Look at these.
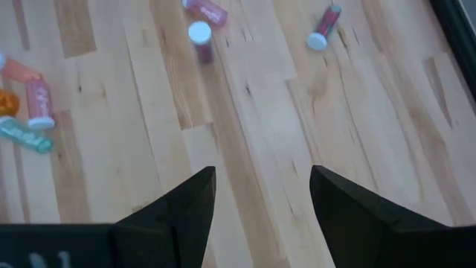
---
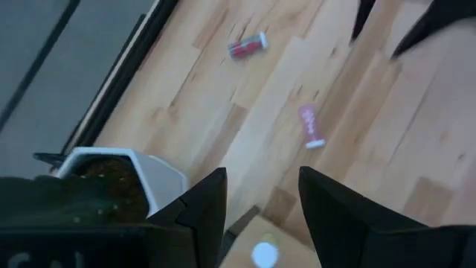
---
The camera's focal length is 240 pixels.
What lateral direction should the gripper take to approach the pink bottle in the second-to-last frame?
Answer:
left
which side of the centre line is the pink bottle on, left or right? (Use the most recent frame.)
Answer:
right
